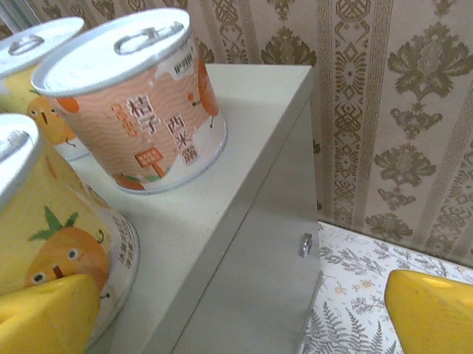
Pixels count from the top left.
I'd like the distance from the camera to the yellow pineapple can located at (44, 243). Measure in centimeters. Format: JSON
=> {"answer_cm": 8.2}
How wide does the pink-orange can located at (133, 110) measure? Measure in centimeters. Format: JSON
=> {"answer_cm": 6.7}
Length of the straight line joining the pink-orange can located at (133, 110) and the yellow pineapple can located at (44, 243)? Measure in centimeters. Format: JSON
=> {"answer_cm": 5.8}
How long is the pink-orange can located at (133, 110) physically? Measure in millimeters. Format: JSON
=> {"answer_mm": 94}
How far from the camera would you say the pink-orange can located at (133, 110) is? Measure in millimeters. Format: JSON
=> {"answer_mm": 116}
